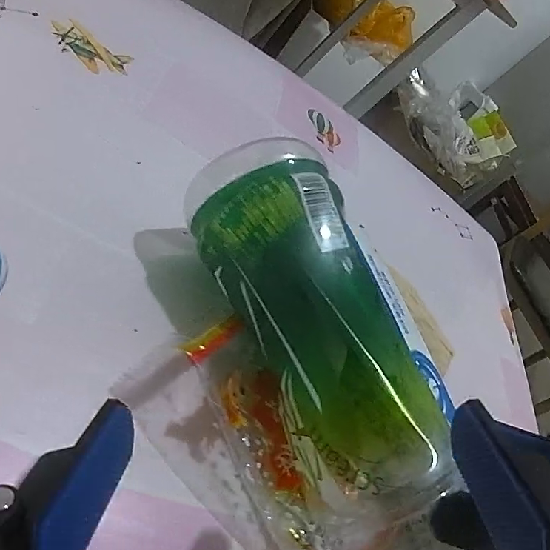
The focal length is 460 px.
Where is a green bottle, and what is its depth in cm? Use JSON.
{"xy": [362, 417], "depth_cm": 15.9}
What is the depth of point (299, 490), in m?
0.181
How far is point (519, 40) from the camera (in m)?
1.755
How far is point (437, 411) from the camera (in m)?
0.170
